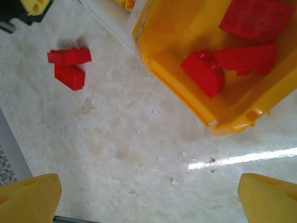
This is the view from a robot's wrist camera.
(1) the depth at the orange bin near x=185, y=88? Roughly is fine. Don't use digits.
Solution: eighteen centimetres
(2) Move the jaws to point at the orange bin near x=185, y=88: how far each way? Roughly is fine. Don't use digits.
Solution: right: four centimetres, up: one centimetre
